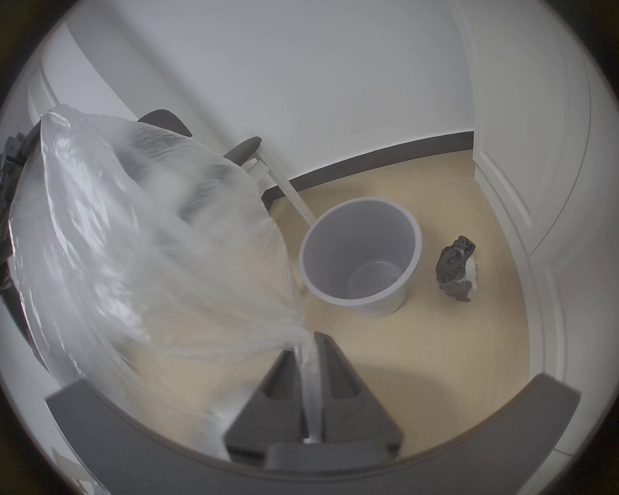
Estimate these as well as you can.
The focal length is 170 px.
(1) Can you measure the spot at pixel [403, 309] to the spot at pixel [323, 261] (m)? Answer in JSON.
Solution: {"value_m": 0.249}
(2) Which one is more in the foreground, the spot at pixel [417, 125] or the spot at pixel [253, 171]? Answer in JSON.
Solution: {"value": "spot at pixel [253, 171]"}
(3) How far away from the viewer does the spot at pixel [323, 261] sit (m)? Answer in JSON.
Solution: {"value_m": 0.398}
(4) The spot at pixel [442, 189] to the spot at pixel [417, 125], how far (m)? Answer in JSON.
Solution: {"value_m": 0.295}
